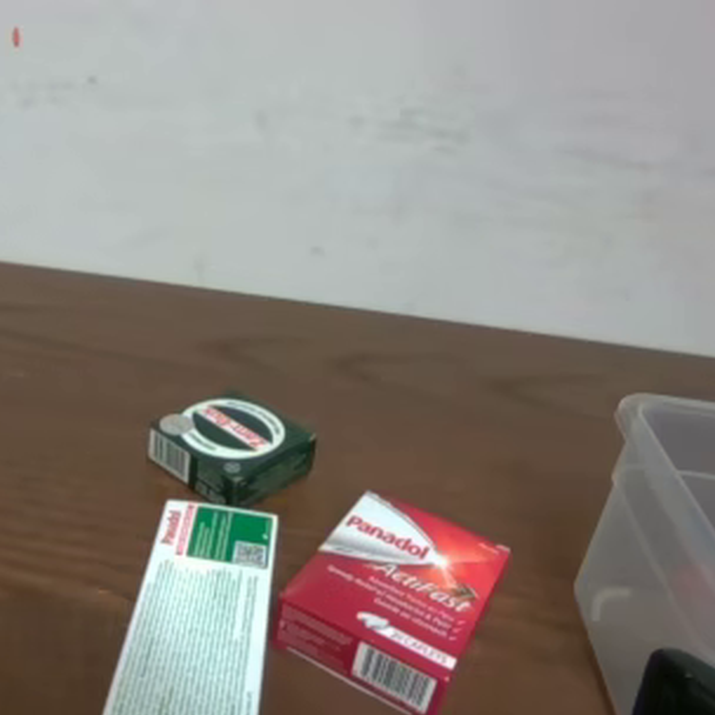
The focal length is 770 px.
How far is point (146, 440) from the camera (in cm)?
42.3
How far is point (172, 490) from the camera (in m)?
0.389
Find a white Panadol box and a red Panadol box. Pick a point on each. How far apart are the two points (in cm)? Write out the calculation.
White Panadol box: at (196, 640), depth ≈ 27.7 cm
Red Panadol box: at (391, 603), depth ≈ 29.9 cm
Difference across the image ≈ 7.5 cm
Depth difference = 29.9 - 27.7 = 2.2 cm
Total distance = √(difference across the image² + depth difference²) = √(7.5² + 2.2²) = 7.8 cm
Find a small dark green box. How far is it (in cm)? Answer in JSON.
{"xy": [238, 440], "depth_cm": 38.7}
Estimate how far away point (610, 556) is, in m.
0.318
